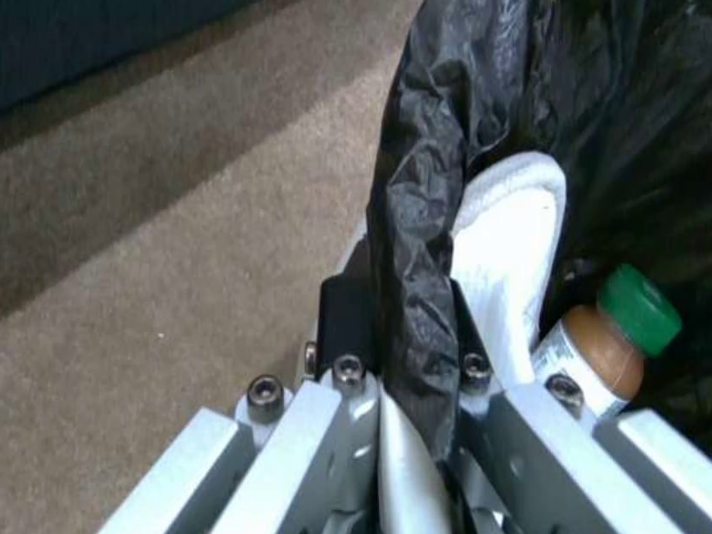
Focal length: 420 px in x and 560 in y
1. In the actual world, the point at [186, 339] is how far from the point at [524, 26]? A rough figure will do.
36 cm
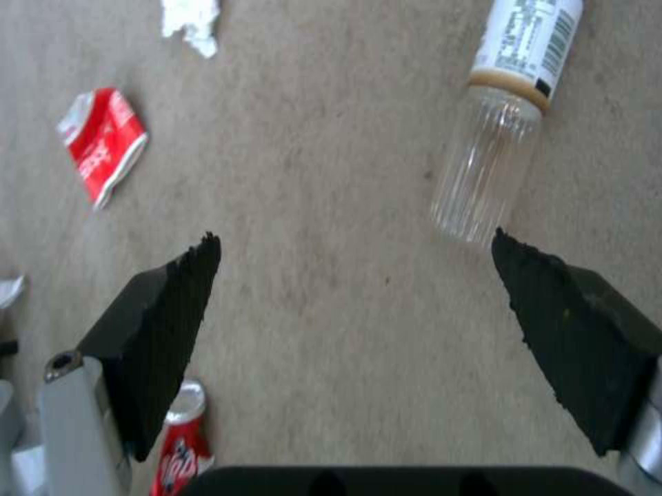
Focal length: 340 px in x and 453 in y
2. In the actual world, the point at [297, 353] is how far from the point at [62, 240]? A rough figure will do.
55 cm
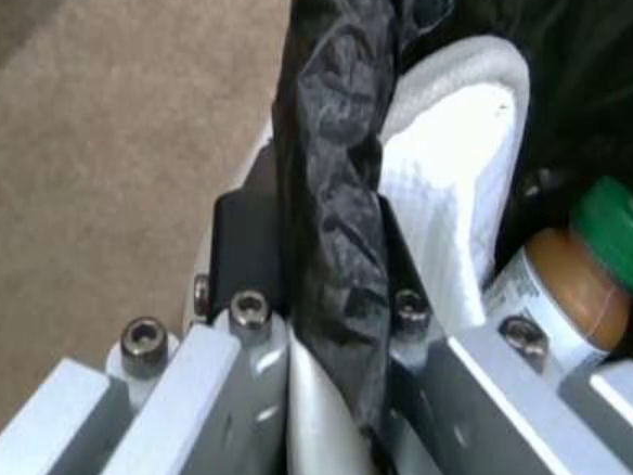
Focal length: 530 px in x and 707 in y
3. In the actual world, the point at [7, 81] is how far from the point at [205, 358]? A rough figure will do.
47 cm
